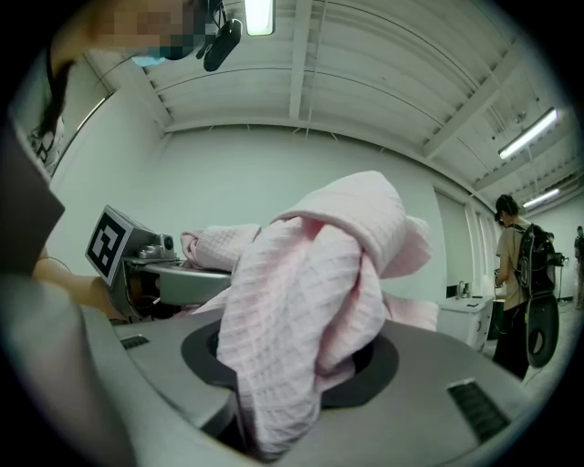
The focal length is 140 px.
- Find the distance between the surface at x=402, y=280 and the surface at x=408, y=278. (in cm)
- 8.3 cm.
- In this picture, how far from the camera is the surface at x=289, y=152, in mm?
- 1341 mm.
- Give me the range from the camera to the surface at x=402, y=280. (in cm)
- 110.2 cm.
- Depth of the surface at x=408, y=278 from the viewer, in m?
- 1.110 m.
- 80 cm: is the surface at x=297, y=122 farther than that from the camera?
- Yes.
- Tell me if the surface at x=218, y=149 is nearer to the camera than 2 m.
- Yes.
